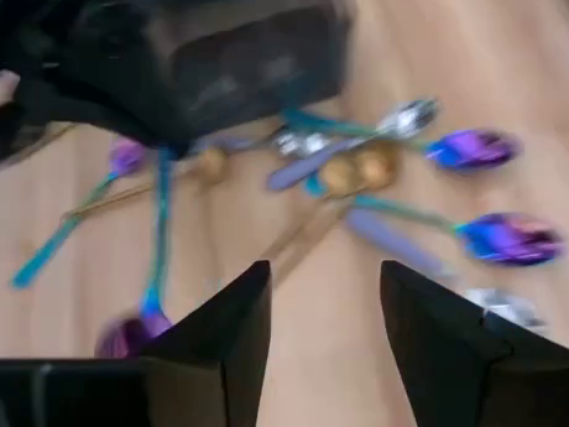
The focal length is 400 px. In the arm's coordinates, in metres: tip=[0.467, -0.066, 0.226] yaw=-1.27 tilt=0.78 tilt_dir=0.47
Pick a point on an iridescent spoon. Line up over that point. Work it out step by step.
Iridescent spoon: at (128, 152)
Going straight down, the gripper lands at: (356, 343)
Error right in the image: about -0.211 m
Error up in the image: about 0.175 m
Image right, in the arm's axes = (cos(yaw), sin(yaw)) = (cos(-1.27), sin(-1.27)) = (0.296, -0.955)
Image up, in the arm's axes = (-sin(yaw), cos(yaw)) = (0.955, 0.296)
Move = error right * image right + error up * image up = -0.211 * (0.296, -0.955) + 0.175 * (0.955, 0.296) = (0.105, 0.253) m
New position = tip + move = (0.467, -0.066) + (0.105, 0.253) = (0.572, 0.187) m
Length of the move = sqrt(0.105^2 + 0.253^2) = 0.274 m
Already lined up (within 0.02 m)? 0.274 >= 0.02, so no
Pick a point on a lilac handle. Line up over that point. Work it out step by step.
Lilac handle: at (364, 222)
Going straight down, the gripper lands at: (356, 343)
Error right in the image: about 0.012 m
Error up in the image: about 0.099 m
Image right, in the arm's axes = (cos(yaw), sin(yaw)) = (cos(-1.27), sin(-1.27)) = (0.296, -0.955)
Image up, in the arm's axes = (-sin(yaw), cos(yaw)) = (0.955, 0.296)
Move = error right * image right + error up * image up = 0.012 * (0.296, -0.955) + 0.099 * (0.955, 0.296) = (0.098, 0.018) m
New position = tip + move = (0.467, -0.066) + (0.098, 0.018) = (0.565, -0.048) m
Length of the move = sqrt(0.098^2 + 0.018^2) = 0.100 m
Already lined up (within 0.02 m)? 0.100 >= 0.02, so no
